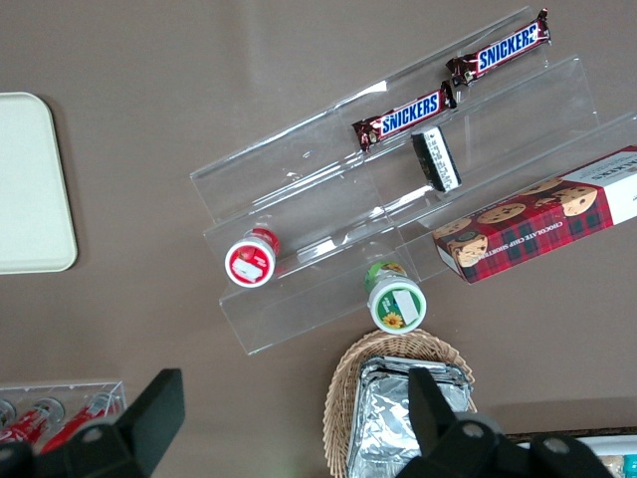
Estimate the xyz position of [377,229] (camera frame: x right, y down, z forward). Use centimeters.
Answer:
(7.2, -0.9, 53.7)

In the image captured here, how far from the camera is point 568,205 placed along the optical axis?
1.152 ft

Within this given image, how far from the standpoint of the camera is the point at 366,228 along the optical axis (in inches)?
21.80

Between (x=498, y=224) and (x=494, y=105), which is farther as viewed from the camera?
(x=494, y=105)

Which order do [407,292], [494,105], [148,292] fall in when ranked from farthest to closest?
[148,292] > [494,105] > [407,292]

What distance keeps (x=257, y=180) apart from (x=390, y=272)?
263mm

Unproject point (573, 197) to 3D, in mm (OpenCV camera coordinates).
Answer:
(222, -34, 354)

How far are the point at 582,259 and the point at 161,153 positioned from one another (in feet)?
2.088

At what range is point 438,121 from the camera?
1.613 feet

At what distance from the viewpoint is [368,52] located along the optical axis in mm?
532

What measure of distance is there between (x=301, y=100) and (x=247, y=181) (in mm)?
136

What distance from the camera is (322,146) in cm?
55.4

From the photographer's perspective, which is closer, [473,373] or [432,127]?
[432,127]

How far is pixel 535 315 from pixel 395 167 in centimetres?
31.9

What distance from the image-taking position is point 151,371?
643mm

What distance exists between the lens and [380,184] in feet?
1.892

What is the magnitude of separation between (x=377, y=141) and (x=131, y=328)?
474mm

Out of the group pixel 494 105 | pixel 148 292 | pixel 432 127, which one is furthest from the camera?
pixel 148 292

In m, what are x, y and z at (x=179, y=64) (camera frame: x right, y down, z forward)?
(-0.196, -0.232, 0.537)

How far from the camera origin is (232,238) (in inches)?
22.56

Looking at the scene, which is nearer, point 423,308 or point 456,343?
point 423,308

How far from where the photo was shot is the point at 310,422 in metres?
0.659

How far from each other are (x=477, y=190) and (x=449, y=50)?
0.193 metres
